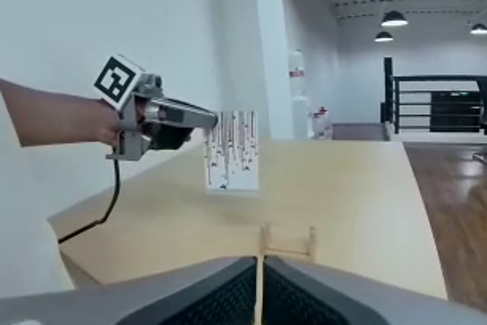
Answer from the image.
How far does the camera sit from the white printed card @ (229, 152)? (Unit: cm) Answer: 38.7cm
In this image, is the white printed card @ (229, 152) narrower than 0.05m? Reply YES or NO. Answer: NO
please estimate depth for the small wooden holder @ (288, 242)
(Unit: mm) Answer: 431mm
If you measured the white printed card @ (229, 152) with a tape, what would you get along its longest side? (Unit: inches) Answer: 5.1in
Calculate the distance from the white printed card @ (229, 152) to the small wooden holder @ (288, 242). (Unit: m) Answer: 0.206m
